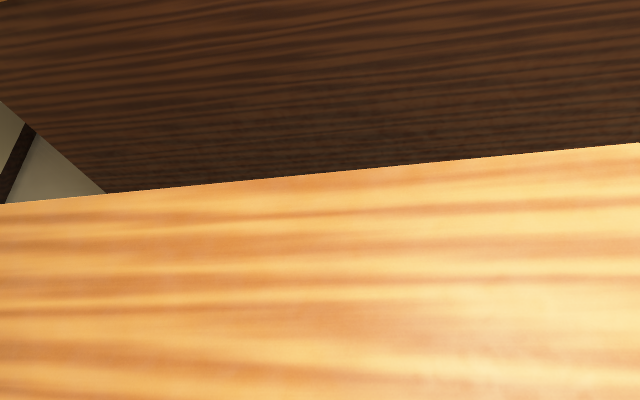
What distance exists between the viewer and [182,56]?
135.0cm

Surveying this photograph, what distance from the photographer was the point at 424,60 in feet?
4.297

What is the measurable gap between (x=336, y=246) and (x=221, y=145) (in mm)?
1188

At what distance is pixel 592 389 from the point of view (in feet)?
1.428

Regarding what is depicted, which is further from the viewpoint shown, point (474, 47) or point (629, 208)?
point (474, 47)

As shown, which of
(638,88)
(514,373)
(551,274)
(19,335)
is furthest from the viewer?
(638,88)

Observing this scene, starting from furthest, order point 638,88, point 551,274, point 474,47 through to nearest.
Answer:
point 638,88
point 474,47
point 551,274

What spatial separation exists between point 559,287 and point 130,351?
0.467 meters

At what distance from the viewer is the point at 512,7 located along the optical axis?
1.157 meters

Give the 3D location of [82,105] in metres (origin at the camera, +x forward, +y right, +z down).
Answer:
(1.550, -0.739, -0.294)

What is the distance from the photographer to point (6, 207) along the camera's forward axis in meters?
0.751

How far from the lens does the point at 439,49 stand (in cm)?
127.5

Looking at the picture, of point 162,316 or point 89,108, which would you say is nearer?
point 162,316

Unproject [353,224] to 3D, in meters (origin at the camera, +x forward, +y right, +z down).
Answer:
(0.583, 0.039, 0.029)

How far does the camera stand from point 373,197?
1.952 ft

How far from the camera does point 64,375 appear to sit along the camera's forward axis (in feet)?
1.889

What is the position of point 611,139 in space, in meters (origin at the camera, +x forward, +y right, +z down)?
(1.533, 0.897, -0.186)

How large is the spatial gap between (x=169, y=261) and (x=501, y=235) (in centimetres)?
39.4

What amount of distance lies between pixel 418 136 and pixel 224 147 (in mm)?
647

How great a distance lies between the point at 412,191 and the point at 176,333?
0.317 meters

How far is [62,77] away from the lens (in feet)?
4.752

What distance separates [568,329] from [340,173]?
30.4cm

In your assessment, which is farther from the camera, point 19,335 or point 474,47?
point 474,47
